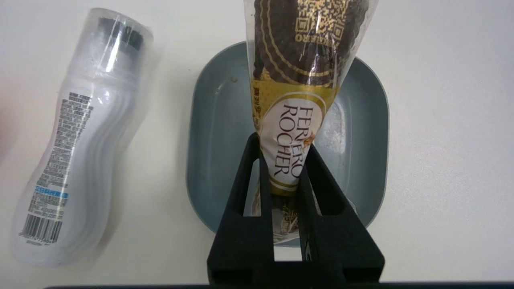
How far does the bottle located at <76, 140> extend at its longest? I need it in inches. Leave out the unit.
6
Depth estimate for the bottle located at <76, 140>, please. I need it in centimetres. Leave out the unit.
15
